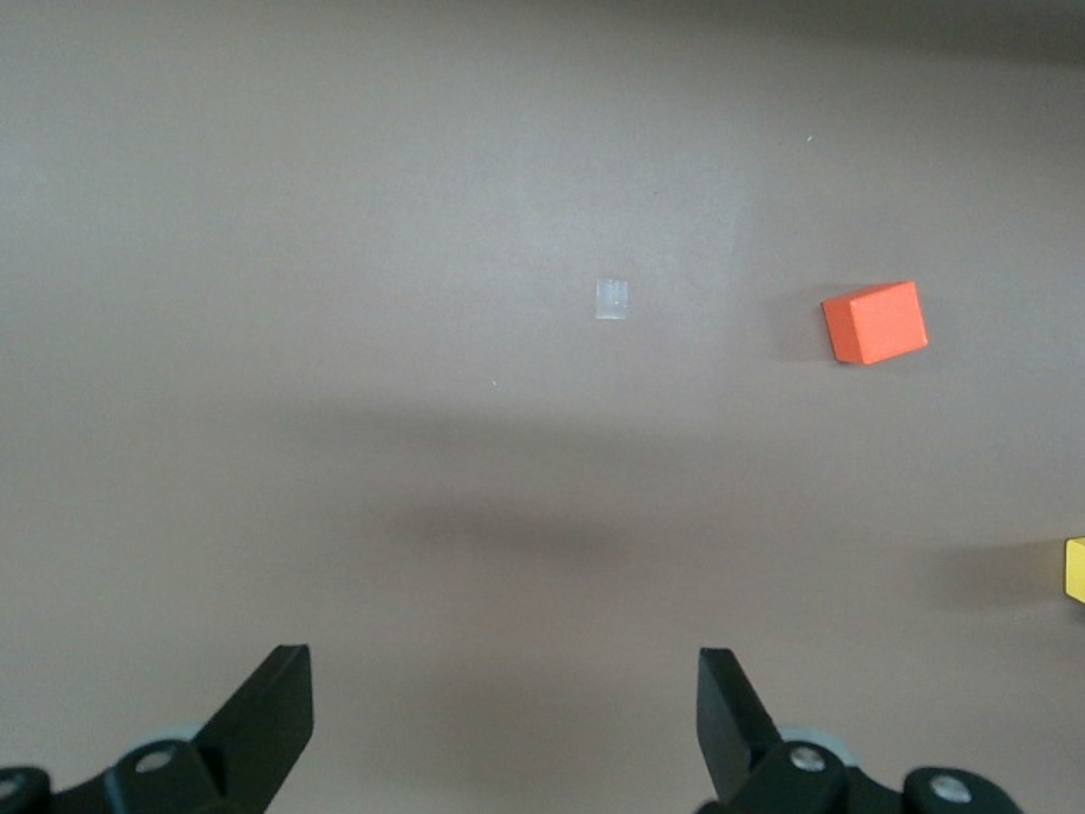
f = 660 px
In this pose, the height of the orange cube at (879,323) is 4.9 cm.
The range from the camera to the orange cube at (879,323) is 47.2 cm.
